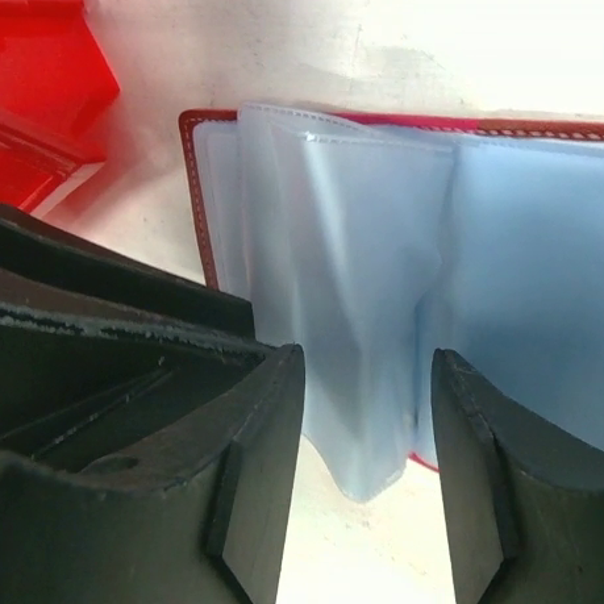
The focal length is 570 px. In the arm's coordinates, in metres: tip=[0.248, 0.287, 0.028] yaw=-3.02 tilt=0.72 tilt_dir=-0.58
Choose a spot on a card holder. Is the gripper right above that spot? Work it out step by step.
Card holder: at (580, 245)
Spot straight below the gripper: (366, 356)
Gap right in the image ~ 0.047 m
Gap up in the image ~ 0.036 m
Image right, in the arm's axes = (cos(yaw), sin(yaw)) = (cos(-3.02), sin(-3.02)) = (-0.993, -0.121)
Image up, in the arm's axes = (-sin(yaw), cos(yaw)) = (0.121, -0.993)
Move = gap right * image right + gap up * image up = 0.047 * (-0.993, -0.121) + 0.036 * (0.121, -0.993) = (-0.042, -0.041) m
Target = tip + move = (0.248, 0.287) + (-0.042, -0.041) = (0.206, 0.246) m
Length of the move = sqrt((-0.042)**2 + (-0.041)**2) = 0.059 m
Lined up (within 0.02 m)? 0.059 >= 0.02, so no
